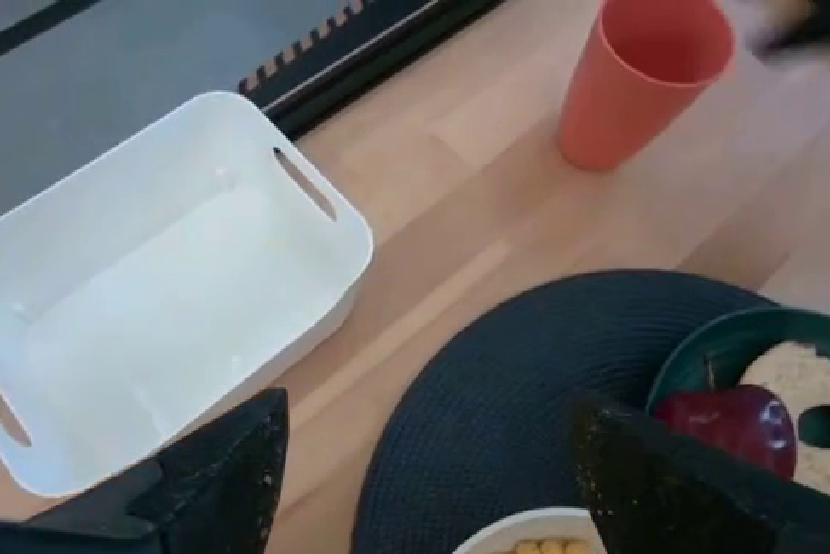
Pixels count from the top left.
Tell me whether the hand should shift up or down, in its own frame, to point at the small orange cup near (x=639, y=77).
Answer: up
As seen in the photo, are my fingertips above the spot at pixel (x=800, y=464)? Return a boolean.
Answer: True
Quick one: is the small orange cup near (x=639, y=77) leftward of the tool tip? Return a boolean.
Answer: False
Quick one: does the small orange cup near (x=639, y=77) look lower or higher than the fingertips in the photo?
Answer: Higher
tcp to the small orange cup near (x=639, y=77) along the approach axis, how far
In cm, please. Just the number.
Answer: 22.9
